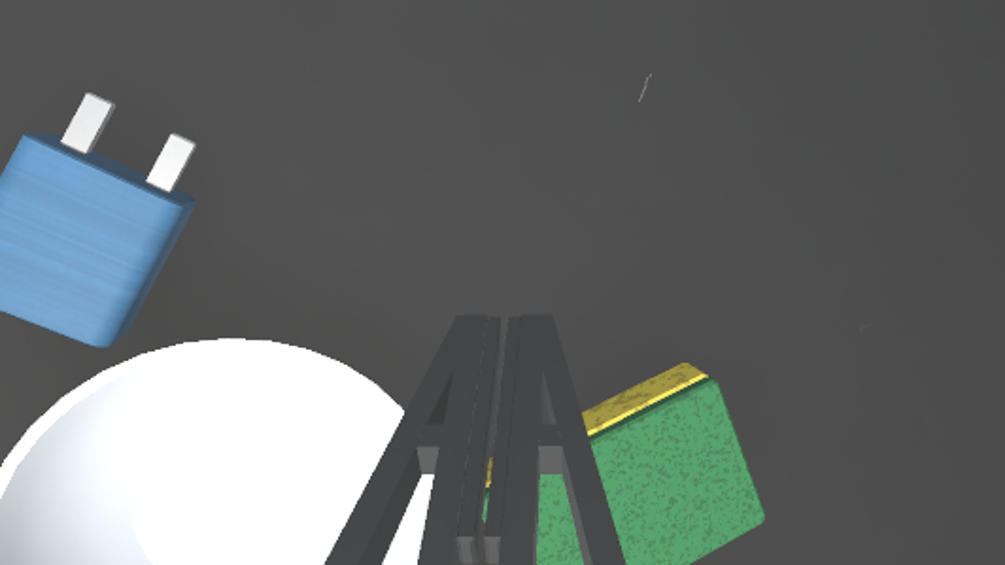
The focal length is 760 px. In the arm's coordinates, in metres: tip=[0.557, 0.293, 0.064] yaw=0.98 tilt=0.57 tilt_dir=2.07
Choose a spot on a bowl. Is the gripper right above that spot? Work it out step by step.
Bowl: at (182, 518)
Going straight down, the gripper lands at: (420, 228)
Gap right in the picture ≈ -0.071 m
Gap up in the picture ≈ -0.084 m
Picture right, in the arm's axes = (cos(yaw), sin(yaw)) = (cos(0.98), sin(0.98)) = (0.557, 0.830)
Picture up, in the arm's axes = (-sin(yaw), cos(yaw)) = (-0.830, 0.557)
Move = gap right × picture right + gap up × picture up = -0.071 × (0.557, 0.830) + (-0.084) × (-0.830, 0.557) = (0.030, -0.106) m
Goal = tip + move = (0.557, 0.293) + (0.030, -0.106) = (0.587, 0.187) m
Distance to move = √(0.030² + (-0.106)²) = 0.110 m
Lined up (within 0.02 m)? 0.110 ≥ 0.02, so no
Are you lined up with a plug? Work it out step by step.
Plug: at (78, 231)
Going straight down, the gripper lands at: (420, 228)
Gap right in the picture ≈ -0.087 m
Gap up in the picture ≈ 0.004 m
Picture right, in the arm's axes = (cos(yaw), sin(yaw)) = (cos(0.98), sin(0.98)) = (0.557, 0.830)
Picture up, in the arm's axes = (-sin(yaw), cos(yaw)) = (-0.830, 0.557)
Move = gap right × picture right + gap up × picture up = -0.087 × (0.557, 0.830) + 0.004 × (-0.830, 0.557) = (-0.052, -0.070) m
Goal = tip + move = (0.557, 0.293) + (-0.052, -0.070) = (0.505, 0.223) m
Distance to move = √((-0.052)² + (-0.070)²) = 0.087 m
Lined up (within 0.02 m)? 0.087 ≥ 0.02, so no
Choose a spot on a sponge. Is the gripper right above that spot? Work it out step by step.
Sponge: at (650, 488)
Going straight down, the gripper lands at: (420, 228)
Gap right in the picture ≈ 0.070 m
Gap up in the picture ≈ -0.084 m
Picture right, in the arm's axes = (cos(yaw), sin(yaw)) = (cos(0.98), sin(0.98)) = (0.557, 0.830)
Picture up, in the arm's axes = (-sin(yaw), cos(yaw)) = (-0.830, 0.557)
Move = gap right × picture right + gap up × picture up = 0.070 × (0.557, 0.830) + (-0.084) × (-0.830, 0.557) = (0.109, 0.011) m
Goal = tip + move = (0.557, 0.293) + (0.109, 0.011) = (0.666, 0.304) m
Distance to move = √(0.109² + 0.011²) = 0.110 m
Lined up (within 0.02 m)? 0.110 ≥ 0.02, so no
